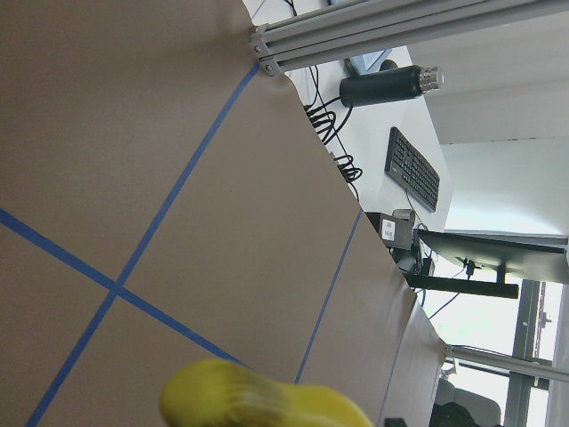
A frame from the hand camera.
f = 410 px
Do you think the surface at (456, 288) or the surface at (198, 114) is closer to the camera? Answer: The nearer one is the surface at (198, 114).
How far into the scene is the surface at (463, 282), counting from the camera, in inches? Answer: I'd say 47.8 inches.
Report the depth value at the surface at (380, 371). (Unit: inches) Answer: Looks like 38.6 inches.
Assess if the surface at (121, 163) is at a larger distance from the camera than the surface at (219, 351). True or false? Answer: False.
